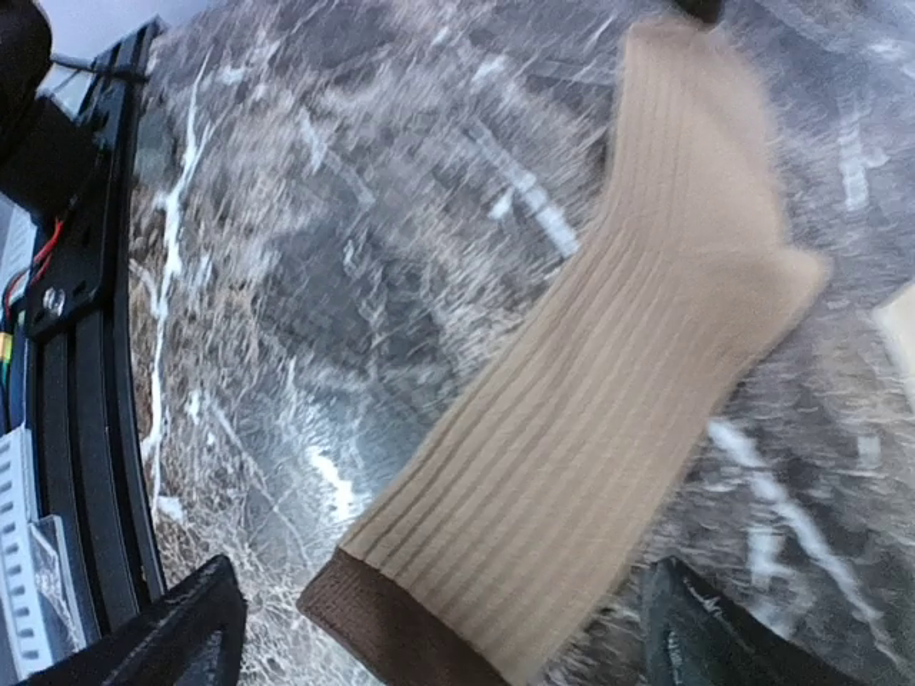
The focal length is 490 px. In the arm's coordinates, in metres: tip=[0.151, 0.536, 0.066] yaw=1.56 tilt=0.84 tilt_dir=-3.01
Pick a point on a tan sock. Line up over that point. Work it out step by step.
Tan sock: at (519, 513)
Spot straight below the gripper: (471, 574)
Gap right in the picture ~ 0.016 m
Gap up in the picture ~ 0.018 m
Picture right, in the arm's axes = (cos(yaw), sin(yaw)) = (cos(1.56), sin(1.56)) = (0.011, 1.000)
Picture up, in the arm's axes = (-sin(yaw), cos(yaw)) = (-1.000, 0.011)
Move = gap right * picture right + gap up * picture up = 0.016 * (0.011, 1.000) + 0.018 * (-1.000, 0.011) = (-0.018, 0.016) m
Goal = tip + move = (0.151, 0.536) + (-0.018, 0.016) = (0.133, 0.552) m
Length of the move = sqrt((-0.018)**2 + 0.016**2) = 0.024 m
Lined up before moving (within 0.02 m)? 0.024 >= 0.02, so no
